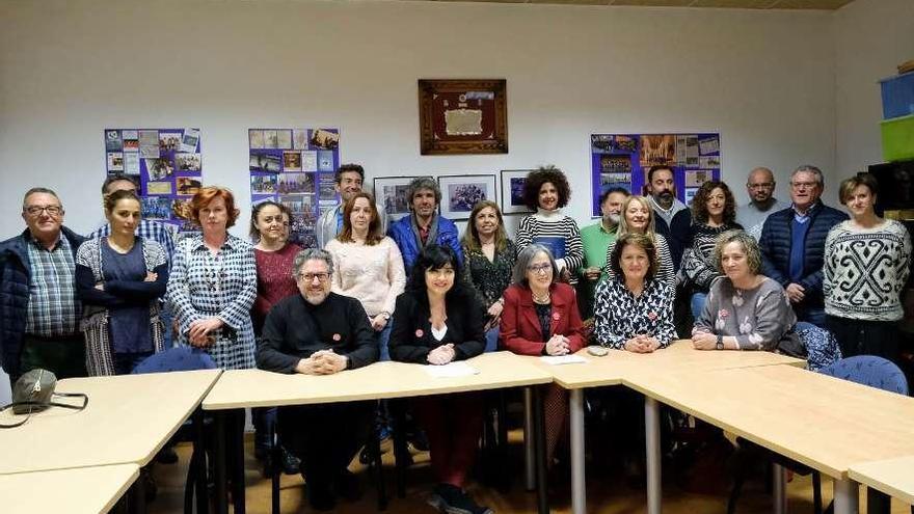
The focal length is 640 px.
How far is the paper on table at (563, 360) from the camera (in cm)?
300.0
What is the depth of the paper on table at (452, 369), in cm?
281.4
